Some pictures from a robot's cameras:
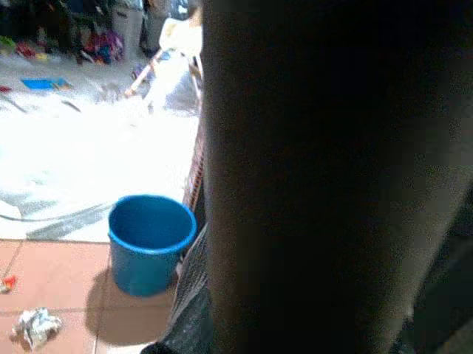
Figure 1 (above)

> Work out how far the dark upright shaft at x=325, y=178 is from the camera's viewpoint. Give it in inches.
2.5 inches
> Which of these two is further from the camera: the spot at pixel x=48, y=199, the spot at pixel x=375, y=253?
the spot at pixel x=48, y=199
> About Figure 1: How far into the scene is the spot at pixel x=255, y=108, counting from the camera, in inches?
2.5 inches
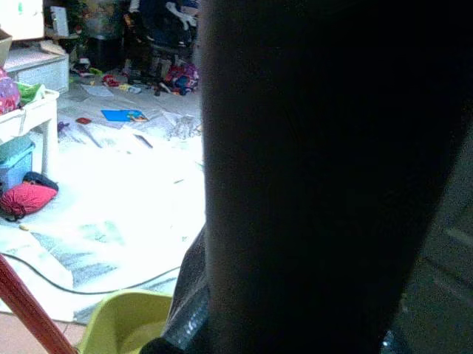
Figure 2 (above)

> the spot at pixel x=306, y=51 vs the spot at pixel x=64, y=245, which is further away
the spot at pixel x=64, y=245
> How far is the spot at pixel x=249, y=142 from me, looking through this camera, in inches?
2.4 inches
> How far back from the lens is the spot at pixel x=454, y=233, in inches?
22.0 inches
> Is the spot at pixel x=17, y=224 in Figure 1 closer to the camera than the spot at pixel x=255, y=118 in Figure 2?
no
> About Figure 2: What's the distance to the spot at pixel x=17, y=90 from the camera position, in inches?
39.5 inches
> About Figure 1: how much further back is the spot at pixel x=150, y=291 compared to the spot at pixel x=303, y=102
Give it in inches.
35.5 inches
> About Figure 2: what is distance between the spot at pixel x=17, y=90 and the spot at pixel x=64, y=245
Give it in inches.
21.5 inches
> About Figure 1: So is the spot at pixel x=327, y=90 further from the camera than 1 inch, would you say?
yes
